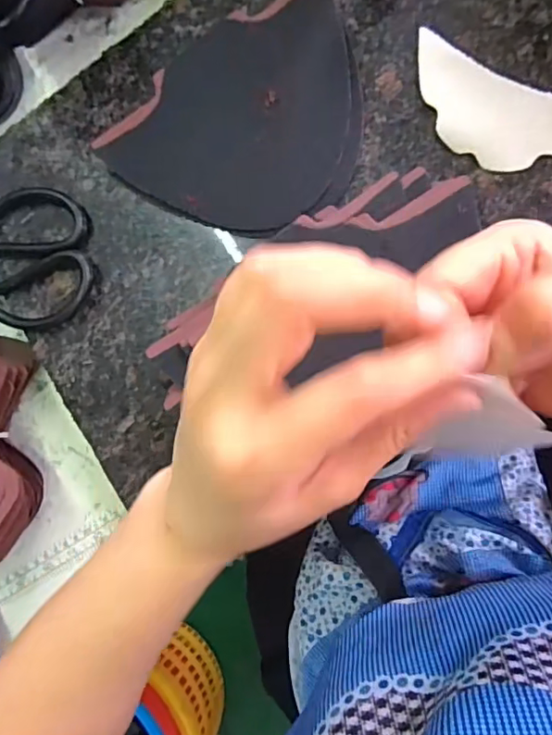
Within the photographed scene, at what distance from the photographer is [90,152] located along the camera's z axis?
43.2 cm

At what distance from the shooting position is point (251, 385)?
0.163 metres

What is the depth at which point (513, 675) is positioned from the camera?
0.215 m

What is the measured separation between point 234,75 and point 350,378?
0.321 m

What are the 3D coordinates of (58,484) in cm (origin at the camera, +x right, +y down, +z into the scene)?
(-17.1, 9.6, 44.9)

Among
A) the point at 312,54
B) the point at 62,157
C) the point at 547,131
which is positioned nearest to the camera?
the point at 547,131

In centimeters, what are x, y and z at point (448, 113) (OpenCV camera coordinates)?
(11.4, -16.3, 36.1)

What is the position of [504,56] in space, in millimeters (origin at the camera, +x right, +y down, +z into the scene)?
(150, -199, 360)

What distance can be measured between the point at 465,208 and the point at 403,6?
154mm

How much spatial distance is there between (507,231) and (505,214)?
0.184 m

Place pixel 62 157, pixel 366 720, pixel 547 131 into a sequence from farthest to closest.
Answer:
1. pixel 62 157
2. pixel 547 131
3. pixel 366 720

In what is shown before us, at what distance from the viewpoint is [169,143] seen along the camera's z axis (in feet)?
1.342

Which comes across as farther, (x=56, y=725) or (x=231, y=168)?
(x=231, y=168)

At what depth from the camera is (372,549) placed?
397mm

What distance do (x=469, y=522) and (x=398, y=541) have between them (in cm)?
5.8

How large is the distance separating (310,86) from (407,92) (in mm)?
65

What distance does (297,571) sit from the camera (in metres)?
0.485

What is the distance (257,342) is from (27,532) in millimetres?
378

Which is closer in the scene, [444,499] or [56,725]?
[56,725]

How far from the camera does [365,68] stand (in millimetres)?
383

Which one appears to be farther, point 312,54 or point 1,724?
point 312,54

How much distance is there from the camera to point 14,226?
0.443 metres

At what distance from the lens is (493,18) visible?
363mm
